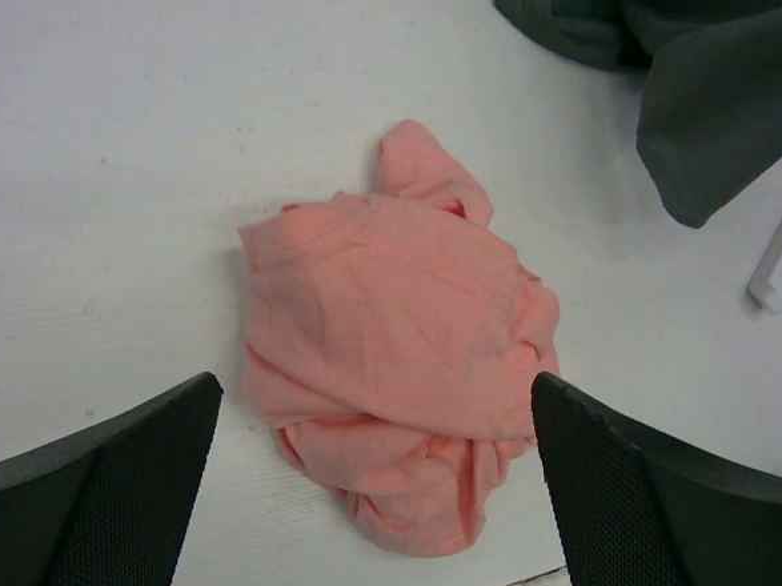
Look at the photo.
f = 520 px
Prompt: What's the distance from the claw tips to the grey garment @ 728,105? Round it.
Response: 36 centimeters

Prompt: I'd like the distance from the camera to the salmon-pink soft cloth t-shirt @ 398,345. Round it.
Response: 27 centimeters

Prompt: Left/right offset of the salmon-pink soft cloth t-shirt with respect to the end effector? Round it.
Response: 1 centimeter right

